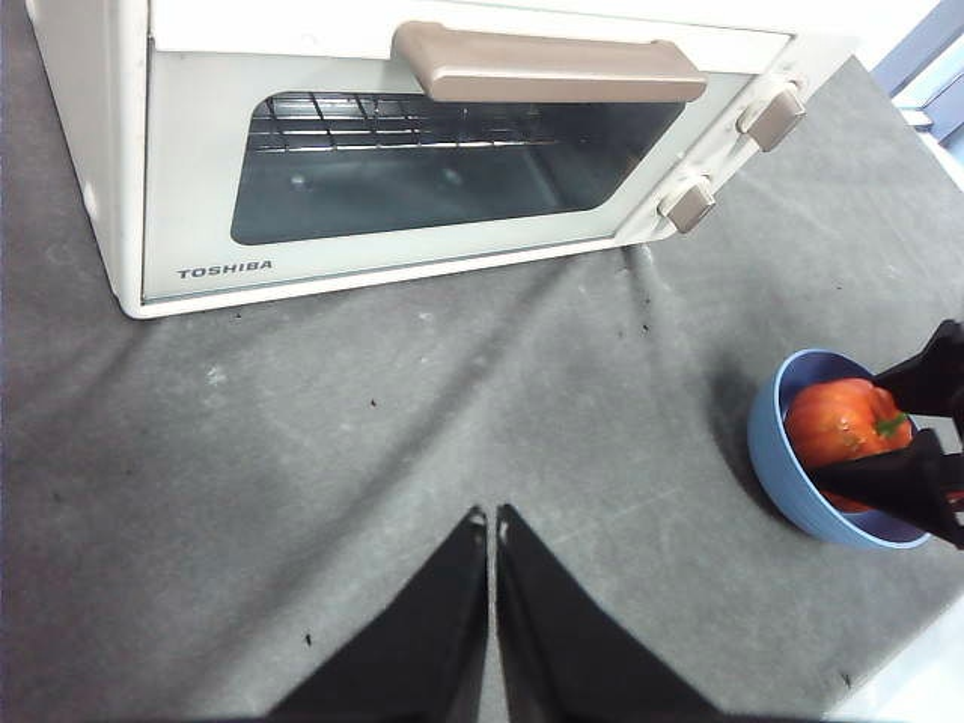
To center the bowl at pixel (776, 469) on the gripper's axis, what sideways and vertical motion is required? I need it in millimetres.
173 to the right; 137 down
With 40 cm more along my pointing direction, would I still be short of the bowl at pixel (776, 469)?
no
